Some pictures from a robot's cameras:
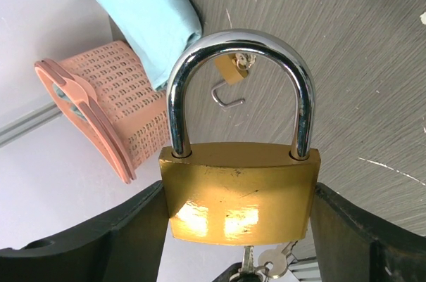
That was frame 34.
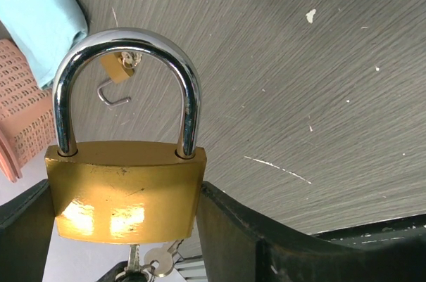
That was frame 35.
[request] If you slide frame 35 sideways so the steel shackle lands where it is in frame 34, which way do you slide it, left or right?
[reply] right
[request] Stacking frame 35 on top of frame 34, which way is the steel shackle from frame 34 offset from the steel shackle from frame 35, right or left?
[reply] right
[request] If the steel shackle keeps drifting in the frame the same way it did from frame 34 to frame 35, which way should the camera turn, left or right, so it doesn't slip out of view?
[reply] left
